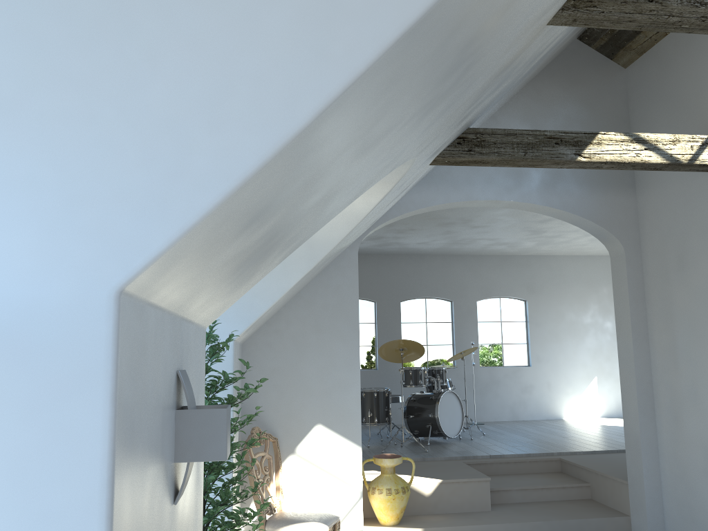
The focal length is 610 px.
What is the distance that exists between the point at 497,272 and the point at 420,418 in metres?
3.82

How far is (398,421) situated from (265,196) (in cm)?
972

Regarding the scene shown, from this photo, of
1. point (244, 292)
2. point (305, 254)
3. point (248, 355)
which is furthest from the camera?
point (248, 355)

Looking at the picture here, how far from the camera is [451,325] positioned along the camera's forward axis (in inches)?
430

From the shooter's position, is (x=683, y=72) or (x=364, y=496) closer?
(x=683, y=72)

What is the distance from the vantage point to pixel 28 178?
0.95 meters

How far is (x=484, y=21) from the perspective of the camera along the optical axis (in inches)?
56.7

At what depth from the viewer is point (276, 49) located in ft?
3.19

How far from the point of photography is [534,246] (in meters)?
10.3

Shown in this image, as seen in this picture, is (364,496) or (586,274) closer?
(364,496)

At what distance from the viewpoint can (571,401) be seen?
10.9 metres

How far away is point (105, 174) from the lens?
38.1 inches

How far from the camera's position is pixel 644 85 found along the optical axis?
5.84m

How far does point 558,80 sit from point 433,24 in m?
5.45

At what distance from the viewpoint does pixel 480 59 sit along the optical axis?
1.94m

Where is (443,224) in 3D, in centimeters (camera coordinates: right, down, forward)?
(122, -56, 838)

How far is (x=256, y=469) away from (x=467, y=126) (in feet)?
9.91

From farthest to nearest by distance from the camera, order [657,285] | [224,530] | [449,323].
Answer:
[449,323]
[657,285]
[224,530]

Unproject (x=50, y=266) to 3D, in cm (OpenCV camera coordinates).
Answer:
(-47, 0, 95)

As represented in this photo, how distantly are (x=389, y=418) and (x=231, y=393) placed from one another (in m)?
4.54

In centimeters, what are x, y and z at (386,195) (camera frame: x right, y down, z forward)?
(20, -43, 378)

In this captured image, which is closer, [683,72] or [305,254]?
[305,254]

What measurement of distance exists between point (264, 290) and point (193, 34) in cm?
323
